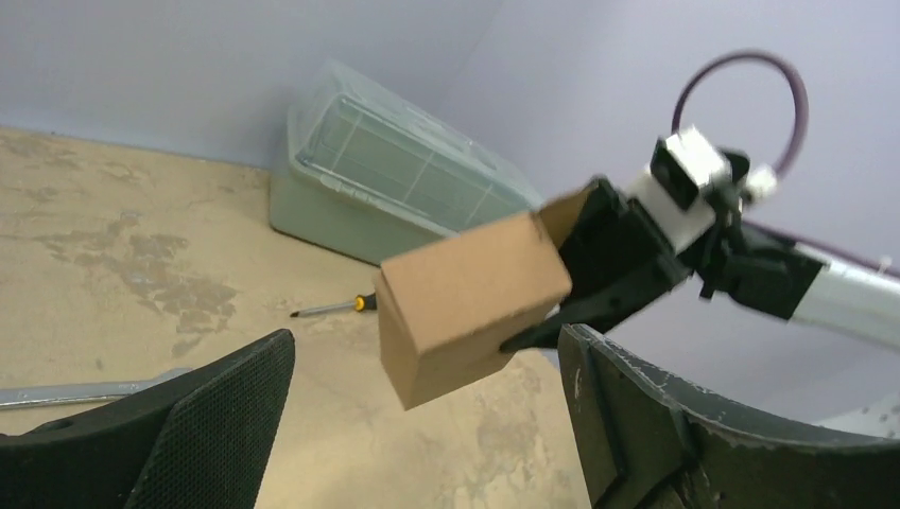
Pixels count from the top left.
Laterally, the screwdriver at (333, 308) lies away from the gripper tips by 14 cm left.
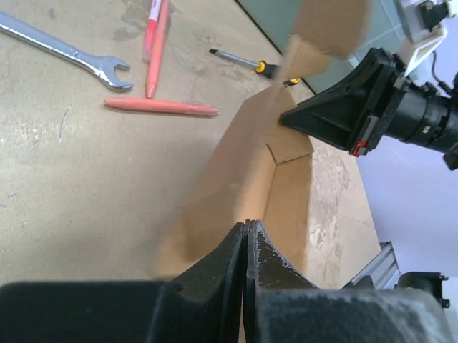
Laterally, the wrench at (51, 46) lies away from the gripper tips by 17 cm left.
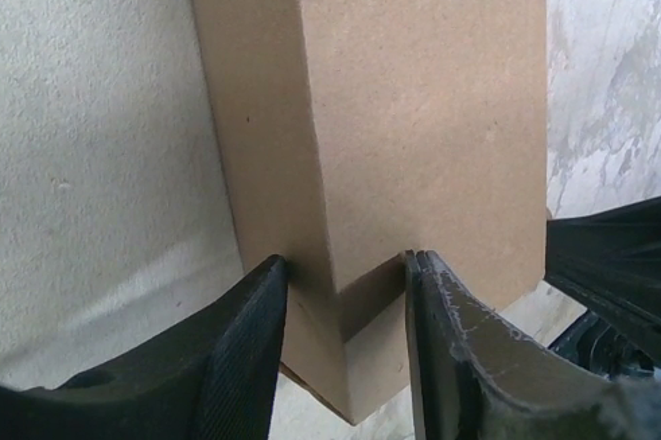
Laterally, the paper box at (397, 39) lies away from the gripper tips by 1 cm right.
